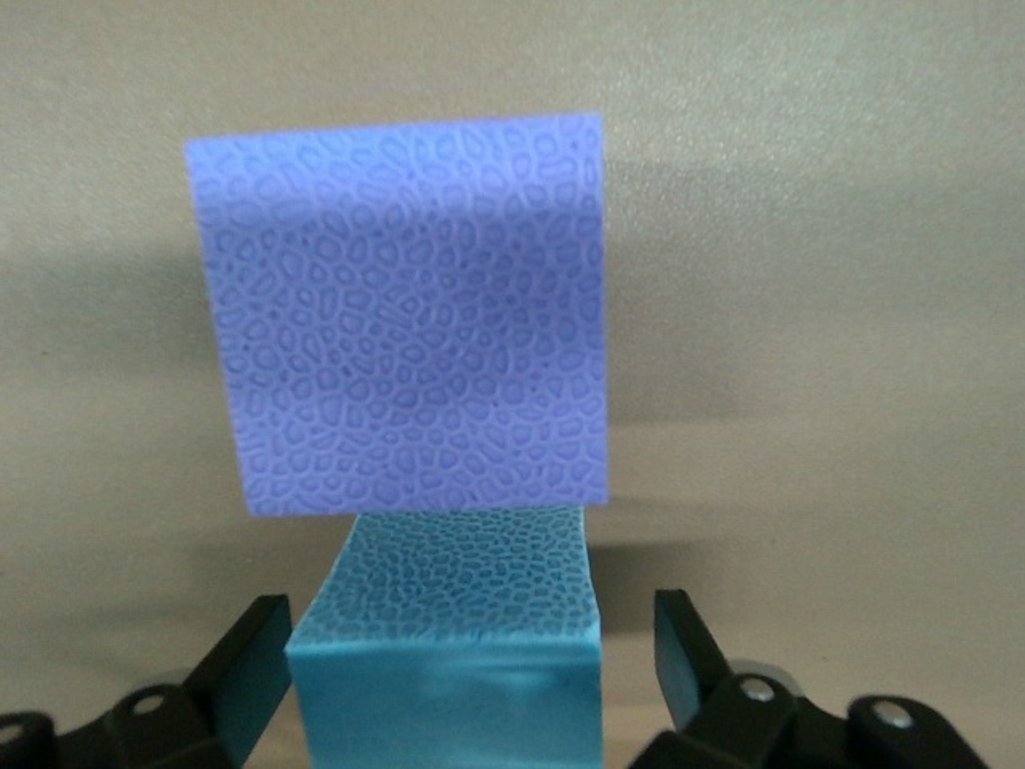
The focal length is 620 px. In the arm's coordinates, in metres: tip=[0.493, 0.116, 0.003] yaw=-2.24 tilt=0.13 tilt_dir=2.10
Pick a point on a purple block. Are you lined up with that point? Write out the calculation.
Purple block: pixel (401, 321)
Going straight down, the gripper lands at: (475, 612)
Offset right in the image ≈ -0.004 m
Offset up in the image ≈ 0.084 m
Image right, in the arm's axes = (cos(yaw), sin(yaw)) = (cos(-2.24), sin(-2.24)) = (-0.620, -0.784)
Image up, in the arm's axes = (-sin(yaw), cos(yaw)) = (0.784, -0.620)
Move = offset right × image right + offset up × image up = -0.004 × (-0.620, -0.784) + 0.084 × (0.784, -0.620) = (0.068, -0.049) m
Target = tip + move = (0.493, 0.116) + (0.068, -0.049) = (0.561, 0.067) m
Length of the move = √(0.068² + (-0.049)²) = 0.084 m
Lined up (within 0.02 m)? 0.084 ≥ 0.02, so no
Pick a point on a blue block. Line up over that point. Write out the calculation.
Blue block: pixel (449, 643)
Going straight down, the gripper lands at: (475, 612)
Offset right in the image ≈ 0.001 m
Offset up in the image ≈ 0.026 m (measured in the arm's xy plane; from this camera angle, the point appears below the landing spot)
Image right, in the arm's axes = (cos(yaw), sin(yaw)) = (cos(-2.24), sin(-2.24)) = (-0.620, -0.784)
Image up, in the arm's axes = (-sin(yaw), cos(yaw)) = (0.784, -0.620)
Move = offset right × image right + offset up × image up = 0.001 × (-0.620, -0.784) + 0.026 × (0.784, -0.620) = (0.020, -0.017) m
Target = tip + move = (0.493, 0.116) + (0.020, -0.017) = (0.513, 0.099) m
Length of the move = √(0.020² + (-0.017)²) = 0.026 m
Lined up before moving (within 0.02 m)? 0.026 ≥ 0.02, so no
